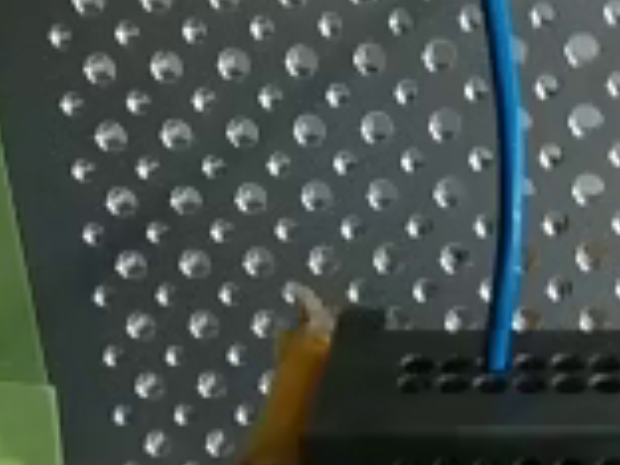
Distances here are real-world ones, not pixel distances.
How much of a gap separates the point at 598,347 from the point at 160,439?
29.7 centimetres

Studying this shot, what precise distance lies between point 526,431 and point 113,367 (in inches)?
11.73

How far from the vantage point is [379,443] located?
10.6 cm

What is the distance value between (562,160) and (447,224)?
39mm

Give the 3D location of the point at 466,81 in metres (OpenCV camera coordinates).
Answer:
(0.043, -0.042, 0.330)

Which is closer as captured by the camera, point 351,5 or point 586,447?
point 586,447

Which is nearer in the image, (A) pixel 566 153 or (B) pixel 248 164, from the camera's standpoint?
(A) pixel 566 153

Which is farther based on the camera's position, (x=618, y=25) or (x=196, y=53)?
(x=196, y=53)

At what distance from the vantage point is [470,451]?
0.343 feet

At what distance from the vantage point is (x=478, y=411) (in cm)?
10.7

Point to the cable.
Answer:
(506, 97)

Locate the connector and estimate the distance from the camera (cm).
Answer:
(538, 423), 10.4 cm

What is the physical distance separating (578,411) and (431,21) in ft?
0.773

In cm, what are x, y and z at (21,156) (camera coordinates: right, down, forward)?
(-8.4, -2.3, 37.6)

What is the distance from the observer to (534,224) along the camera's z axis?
13.25 inches

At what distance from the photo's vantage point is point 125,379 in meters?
0.390

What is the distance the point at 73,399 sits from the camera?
1.303ft

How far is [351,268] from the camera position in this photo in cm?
35.7

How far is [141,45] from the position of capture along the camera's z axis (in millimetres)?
354
